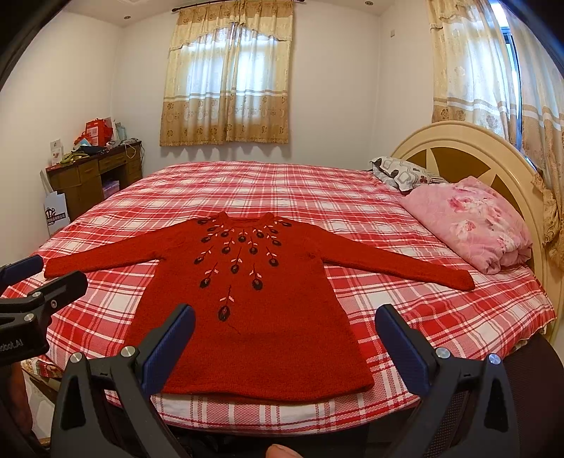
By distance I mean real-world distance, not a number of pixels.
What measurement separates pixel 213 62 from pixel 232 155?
118.1 cm

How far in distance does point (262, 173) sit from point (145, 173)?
2.059 meters

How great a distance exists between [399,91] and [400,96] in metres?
0.063

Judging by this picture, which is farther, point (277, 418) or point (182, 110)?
point (182, 110)

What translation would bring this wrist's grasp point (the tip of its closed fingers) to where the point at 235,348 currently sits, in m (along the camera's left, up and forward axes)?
(0.069, -0.113, 0.144)

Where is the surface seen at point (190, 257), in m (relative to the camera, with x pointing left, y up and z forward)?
(0.212, -0.033, 0.454)

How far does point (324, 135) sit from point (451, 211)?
1.929 m

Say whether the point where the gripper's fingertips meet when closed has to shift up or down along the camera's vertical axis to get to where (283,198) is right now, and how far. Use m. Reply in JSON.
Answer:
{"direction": "up", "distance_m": 0.204}

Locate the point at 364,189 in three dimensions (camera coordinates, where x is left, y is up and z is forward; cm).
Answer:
(-42.3, 27.9, 106.8)

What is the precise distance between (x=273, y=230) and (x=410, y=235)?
44.5 centimetres

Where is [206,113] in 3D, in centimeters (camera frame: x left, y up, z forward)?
(86.4, 142.6, 196.7)

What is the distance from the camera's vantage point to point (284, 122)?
6.827 feet

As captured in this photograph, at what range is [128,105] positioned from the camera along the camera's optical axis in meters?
1.806

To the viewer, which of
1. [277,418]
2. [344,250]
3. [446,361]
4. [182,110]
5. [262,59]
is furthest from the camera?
[182,110]

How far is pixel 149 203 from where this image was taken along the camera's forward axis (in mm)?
728

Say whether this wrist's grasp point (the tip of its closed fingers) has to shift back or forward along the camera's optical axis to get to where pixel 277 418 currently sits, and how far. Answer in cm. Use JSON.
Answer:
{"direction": "forward", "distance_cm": 7.0}

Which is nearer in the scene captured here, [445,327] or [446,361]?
[446,361]

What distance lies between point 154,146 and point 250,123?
1.259 meters

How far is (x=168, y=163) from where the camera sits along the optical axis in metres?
2.279

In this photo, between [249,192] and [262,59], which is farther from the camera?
[262,59]

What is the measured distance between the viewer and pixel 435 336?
25.2 centimetres

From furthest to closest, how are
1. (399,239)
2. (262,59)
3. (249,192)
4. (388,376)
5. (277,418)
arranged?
(262,59), (249,192), (399,239), (388,376), (277,418)

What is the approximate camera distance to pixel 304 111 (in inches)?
81.57

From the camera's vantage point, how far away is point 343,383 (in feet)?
0.712

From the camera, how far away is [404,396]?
7.81 inches

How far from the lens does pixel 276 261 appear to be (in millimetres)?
460

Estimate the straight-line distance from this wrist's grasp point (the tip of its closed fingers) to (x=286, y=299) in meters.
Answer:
0.242
